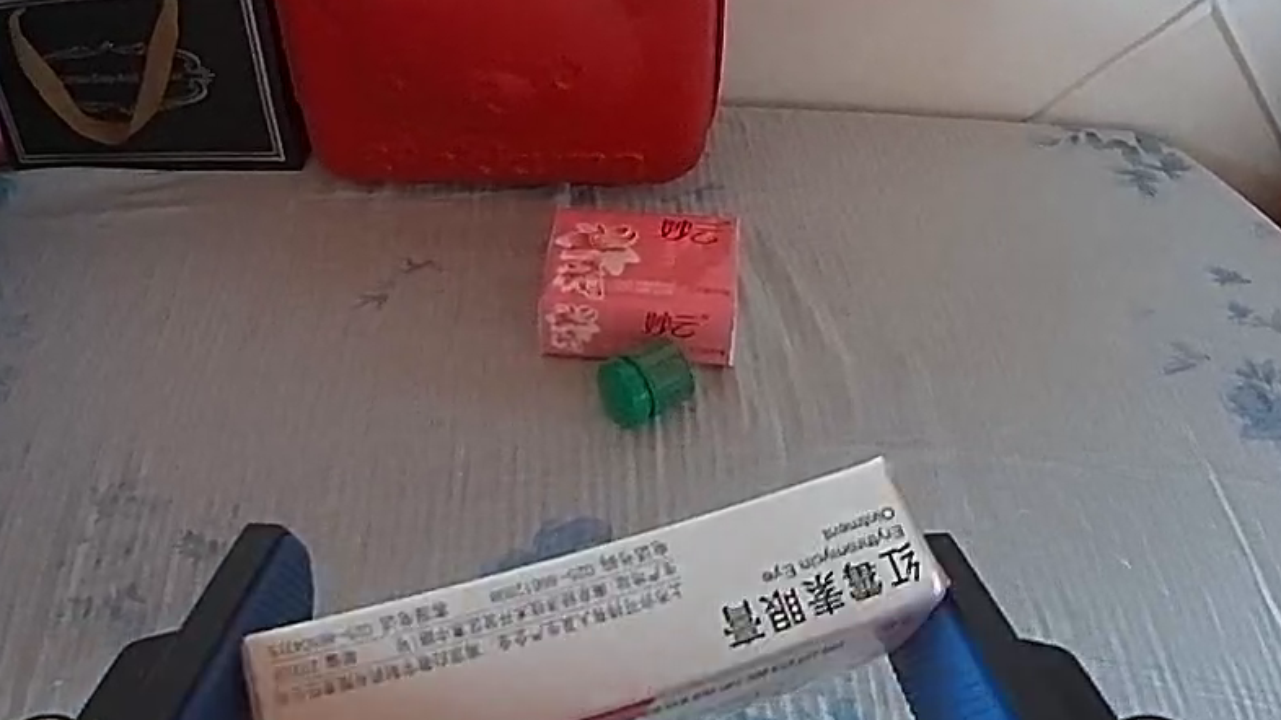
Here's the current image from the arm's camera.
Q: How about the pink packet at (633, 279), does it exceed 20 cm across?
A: No.
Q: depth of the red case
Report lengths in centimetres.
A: 61.0 cm.
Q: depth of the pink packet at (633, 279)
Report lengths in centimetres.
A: 58.7 cm.
